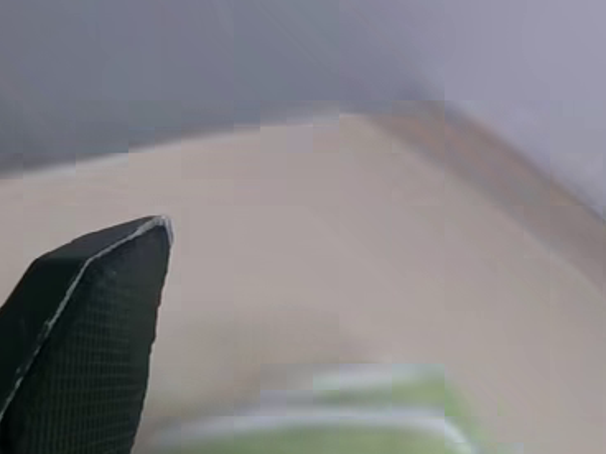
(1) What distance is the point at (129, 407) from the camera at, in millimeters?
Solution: 87 millimetres from the camera.
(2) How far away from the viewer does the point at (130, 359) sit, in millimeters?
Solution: Around 88 millimetres.
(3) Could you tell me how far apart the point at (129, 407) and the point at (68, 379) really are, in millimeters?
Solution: roughly 19 millimetres
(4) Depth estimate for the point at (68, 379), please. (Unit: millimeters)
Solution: It's roughly 70 millimetres from the lens.
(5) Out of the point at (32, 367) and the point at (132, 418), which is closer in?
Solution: Going with the point at (32, 367).
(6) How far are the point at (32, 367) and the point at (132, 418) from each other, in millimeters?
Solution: 28 millimetres or so.
